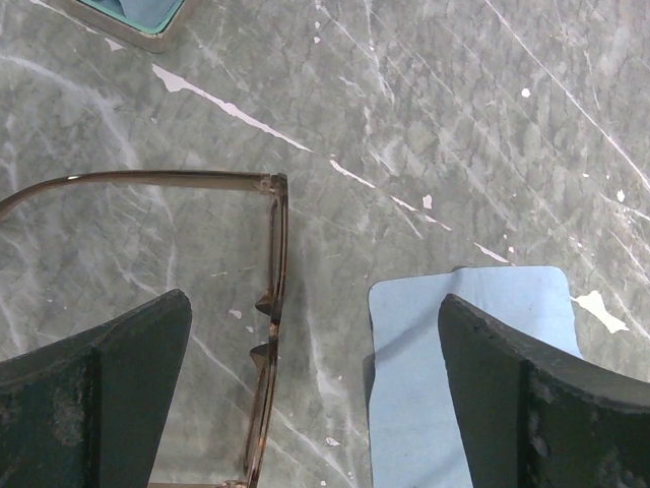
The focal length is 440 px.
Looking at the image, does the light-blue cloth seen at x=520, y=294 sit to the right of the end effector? Yes.
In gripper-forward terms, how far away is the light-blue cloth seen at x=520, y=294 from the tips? 6.5 centimetres.
